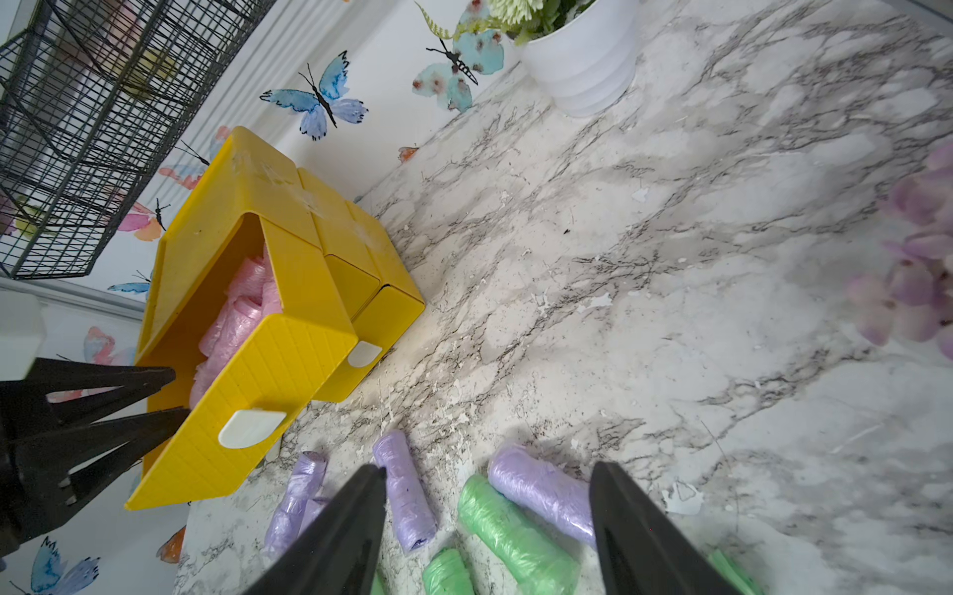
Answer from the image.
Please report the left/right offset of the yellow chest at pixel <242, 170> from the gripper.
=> 0.224 meters left
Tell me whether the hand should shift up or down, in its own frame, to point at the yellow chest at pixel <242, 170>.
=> Up
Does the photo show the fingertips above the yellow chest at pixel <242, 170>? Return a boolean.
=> False
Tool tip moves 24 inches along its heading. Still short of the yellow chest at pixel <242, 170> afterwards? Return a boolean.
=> False
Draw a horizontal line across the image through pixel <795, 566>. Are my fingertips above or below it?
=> Above
